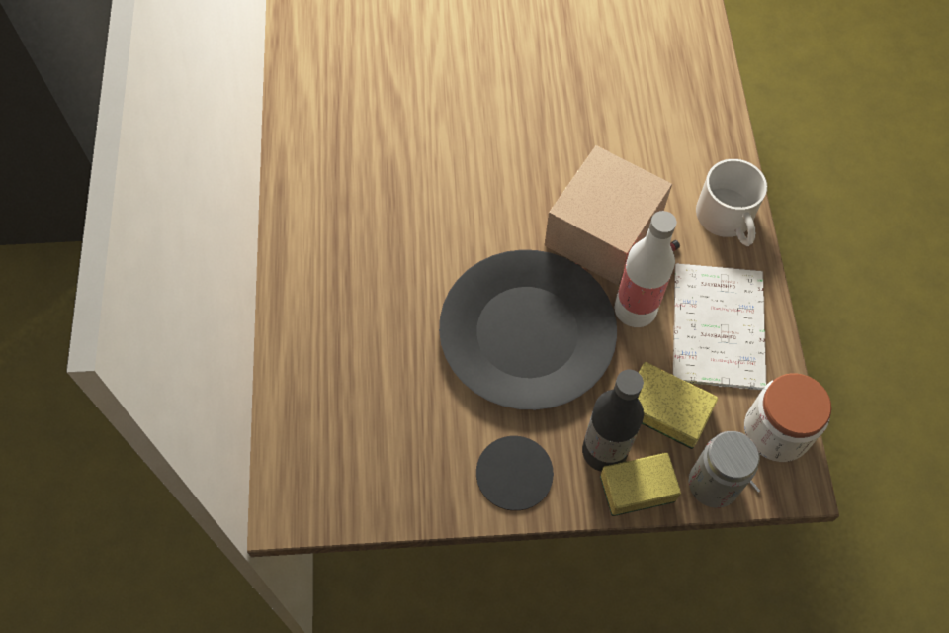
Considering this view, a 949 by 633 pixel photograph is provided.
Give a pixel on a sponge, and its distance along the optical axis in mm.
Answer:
(640, 484), 1299 mm

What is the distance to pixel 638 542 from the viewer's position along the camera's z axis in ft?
6.34

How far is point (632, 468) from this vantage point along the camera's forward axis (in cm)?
130.8

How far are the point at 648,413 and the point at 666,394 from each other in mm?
38

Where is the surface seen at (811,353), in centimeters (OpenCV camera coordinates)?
(68.8, 7.6, 211.0)

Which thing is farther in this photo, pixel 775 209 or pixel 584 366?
pixel 775 209

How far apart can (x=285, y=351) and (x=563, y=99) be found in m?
0.59

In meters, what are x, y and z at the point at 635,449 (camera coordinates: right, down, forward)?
(0.212, 0.175, 1.360)

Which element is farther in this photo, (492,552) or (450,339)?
(492,552)

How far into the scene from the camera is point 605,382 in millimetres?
1402

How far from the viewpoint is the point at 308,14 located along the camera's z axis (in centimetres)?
169.0

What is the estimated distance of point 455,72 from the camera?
1.64m

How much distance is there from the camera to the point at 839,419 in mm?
2046

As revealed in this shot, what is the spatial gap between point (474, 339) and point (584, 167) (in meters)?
0.29

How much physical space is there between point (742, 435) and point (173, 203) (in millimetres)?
707

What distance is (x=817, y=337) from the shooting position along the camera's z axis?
2.13 metres

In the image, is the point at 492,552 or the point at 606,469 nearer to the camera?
the point at 606,469

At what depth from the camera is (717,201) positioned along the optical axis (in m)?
1.45

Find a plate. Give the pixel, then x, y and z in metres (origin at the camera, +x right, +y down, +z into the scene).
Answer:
(528,329), at (0.075, 0.019, 1.432)
